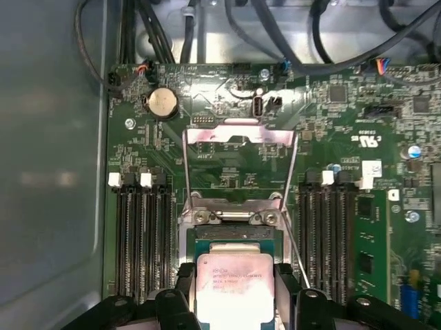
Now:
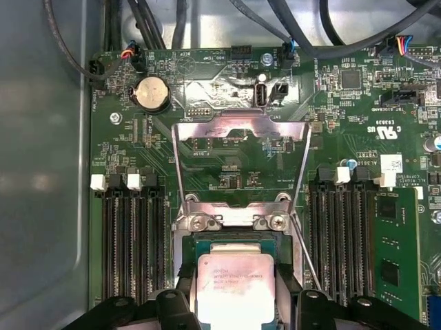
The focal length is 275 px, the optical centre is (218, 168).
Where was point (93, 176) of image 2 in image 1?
[110, 174]
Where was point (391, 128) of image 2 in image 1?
[372, 137]
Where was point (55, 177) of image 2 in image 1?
[79, 174]
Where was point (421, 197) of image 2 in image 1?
[397, 199]
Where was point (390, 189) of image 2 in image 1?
[368, 191]
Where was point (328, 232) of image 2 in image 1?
[314, 228]
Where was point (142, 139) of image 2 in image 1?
[153, 142]
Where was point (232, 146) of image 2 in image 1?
[232, 150]
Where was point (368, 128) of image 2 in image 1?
[352, 137]
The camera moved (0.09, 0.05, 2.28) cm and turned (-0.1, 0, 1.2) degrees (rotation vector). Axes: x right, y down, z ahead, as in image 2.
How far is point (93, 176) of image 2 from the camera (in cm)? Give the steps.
Same point in image 1: (110, 174)
Lens distortion: small
With the camera's turn undone = (110, 174) rotated by (0.1, 0, -1.2) degrees = (110, 176)
Disparity in x = 110 - 93 = 17 px
Pixels from centre = 110 - 218 = -108 px
Depth = (focal length · move right - pixels from centre · move ahead) / disparity = (275 · 0.09 - (-108) · 2.28) / 17 = (24.75 - (-246.24)) / 17 = 270.99 / 17 = 15.9 cm
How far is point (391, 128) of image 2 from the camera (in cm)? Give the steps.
Same point in image 1: (372, 137)
Lens distortion: small
With the camera's turn undone = (372, 137) rotated by (0.1, 0, -1.2) degrees = (371, 133)
Disparity in x = 371 - 391 = -20 px
Pixels from centre = 371 - 218 = 153 px
Depth = (focal length · move right - pixels from centre · move ahead) / disparity = (275 · 0.09 - 153 · 2.28) / (-20) = (24.75 - 348.84) / (-20) = -324.09 / (-20) = 16.2 cm
